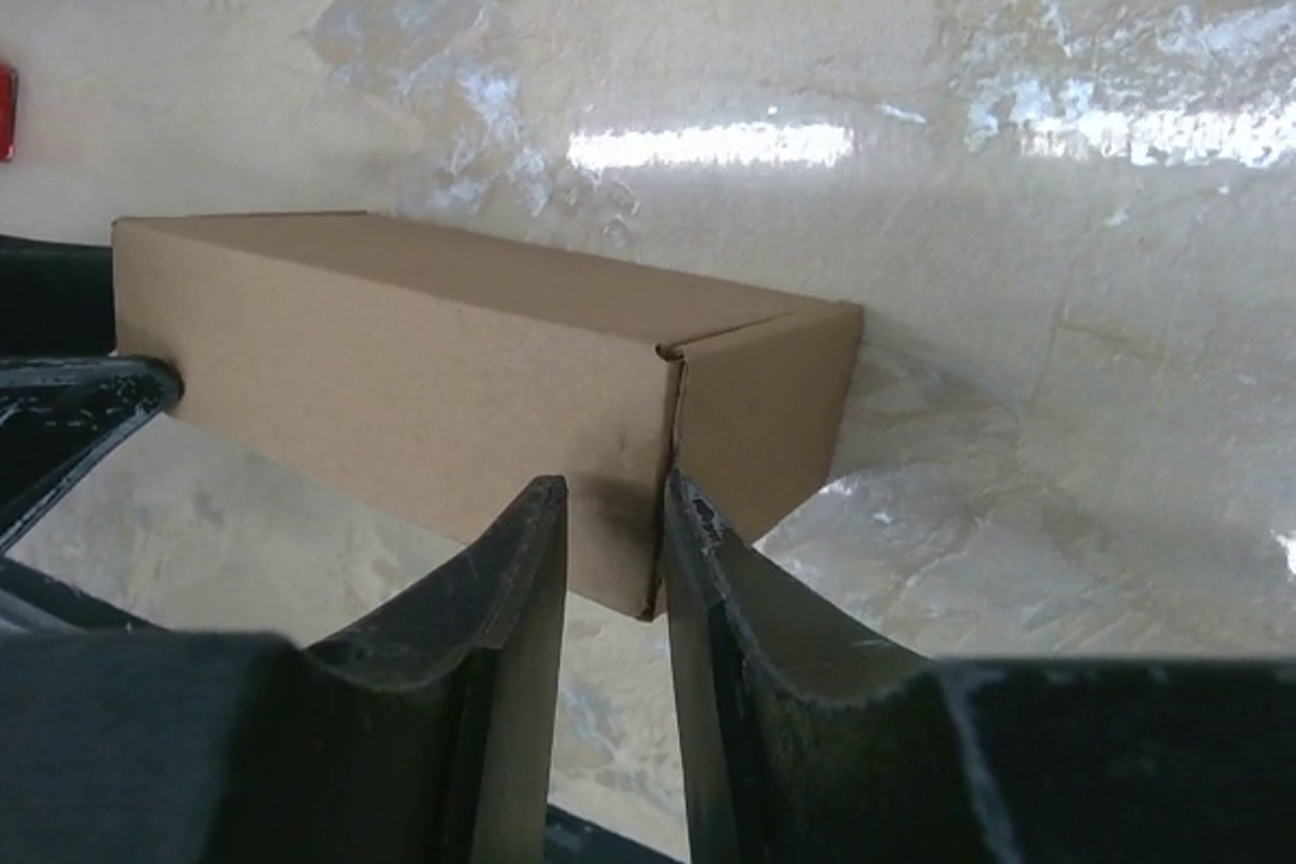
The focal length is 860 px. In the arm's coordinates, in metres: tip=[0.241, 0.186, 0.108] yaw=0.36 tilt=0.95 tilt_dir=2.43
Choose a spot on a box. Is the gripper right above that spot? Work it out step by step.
Box: pixel (424, 367)
Where the gripper would land: (613, 488)
Error right in the picture: about -0.045 m
Error up in the picture: about 0.019 m
Picture right, in the arm's axes = (cos(yaw), sin(yaw)) = (cos(0.36), sin(0.36)) = (0.936, 0.352)
Picture up, in the arm's axes = (-sin(yaw), cos(yaw)) = (-0.352, 0.936)
Move = error right * picture right + error up * picture up = -0.045 * (0.936, 0.352) + 0.019 * (-0.352, 0.936) = (-0.049, 0.002) m
Goal = tip + move = (0.241, 0.186) + (-0.049, 0.002) = (0.192, 0.188) m
Length of the move = sqrt((-0.049)^2 + 0.002^2) = 0.049 m
Lined up (within 0.02 m)? 0.049 >= 0.02, so no
